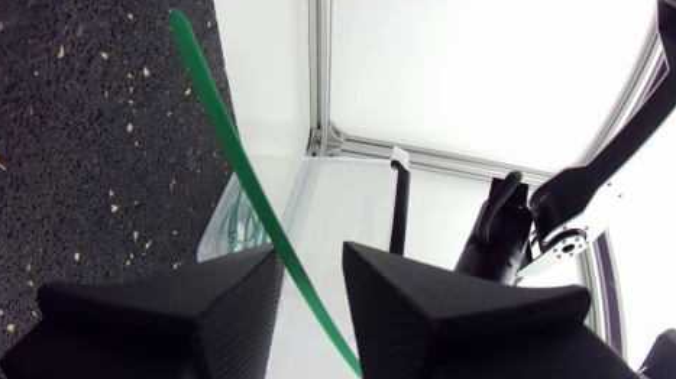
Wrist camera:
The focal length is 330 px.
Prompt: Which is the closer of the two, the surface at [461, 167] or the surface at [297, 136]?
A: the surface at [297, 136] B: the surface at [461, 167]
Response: A

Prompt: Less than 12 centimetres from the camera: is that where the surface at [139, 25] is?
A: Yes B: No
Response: B

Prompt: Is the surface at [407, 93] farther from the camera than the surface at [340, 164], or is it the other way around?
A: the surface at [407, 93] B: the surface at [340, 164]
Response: A

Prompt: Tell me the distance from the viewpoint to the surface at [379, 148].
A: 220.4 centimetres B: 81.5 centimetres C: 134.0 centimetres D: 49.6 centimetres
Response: B

